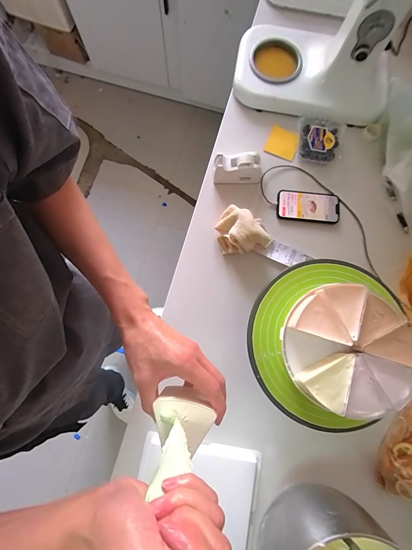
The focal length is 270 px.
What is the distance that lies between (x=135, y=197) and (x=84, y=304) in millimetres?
1209

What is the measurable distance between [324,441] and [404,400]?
277 mm

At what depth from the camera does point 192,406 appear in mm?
302

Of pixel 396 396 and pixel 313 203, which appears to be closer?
pixel 396 396

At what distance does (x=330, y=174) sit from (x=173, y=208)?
946mm

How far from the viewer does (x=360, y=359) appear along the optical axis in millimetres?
420

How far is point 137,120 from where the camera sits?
159.1 cm

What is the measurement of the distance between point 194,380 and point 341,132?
0.739 meters

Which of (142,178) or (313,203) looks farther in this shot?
(142,178)

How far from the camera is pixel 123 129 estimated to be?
162.3 cm

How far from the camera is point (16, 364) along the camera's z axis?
0.275 metres

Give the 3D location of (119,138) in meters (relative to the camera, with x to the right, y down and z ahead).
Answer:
(-0.520, -0.825, 1.642)

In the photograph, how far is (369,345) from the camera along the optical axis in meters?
0.424

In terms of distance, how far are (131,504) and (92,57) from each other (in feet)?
6.037

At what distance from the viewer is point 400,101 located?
0.737m

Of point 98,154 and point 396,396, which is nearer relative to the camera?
point 396,396

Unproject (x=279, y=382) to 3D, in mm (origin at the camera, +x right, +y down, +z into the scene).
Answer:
(126, 184, 466)

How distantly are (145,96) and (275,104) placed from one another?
1.152 metres

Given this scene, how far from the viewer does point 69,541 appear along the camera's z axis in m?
0.181

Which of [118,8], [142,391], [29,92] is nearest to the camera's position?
[29,92]

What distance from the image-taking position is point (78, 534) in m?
0.181

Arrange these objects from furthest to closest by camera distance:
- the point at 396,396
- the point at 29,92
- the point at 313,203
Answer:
the point at 313,203 > the point at 396,396 > the point at 29,92

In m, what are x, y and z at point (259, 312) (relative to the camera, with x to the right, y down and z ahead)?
(0.099, 0.069, 0.497)
